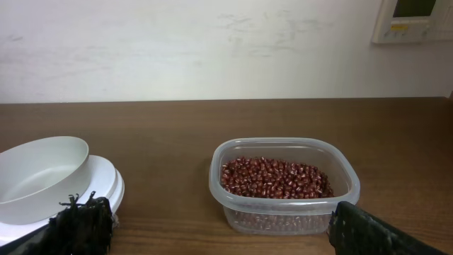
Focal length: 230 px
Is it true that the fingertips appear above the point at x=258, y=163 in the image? No.
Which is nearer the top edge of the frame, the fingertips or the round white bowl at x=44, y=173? The round white bowl at x=44, y=173 is nearer the top of the frame than the fingertips.
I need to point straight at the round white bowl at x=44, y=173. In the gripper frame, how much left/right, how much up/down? Shift 24.6 cm left and 11.6 cm down.
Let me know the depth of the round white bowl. Roughly 31.0 cm.
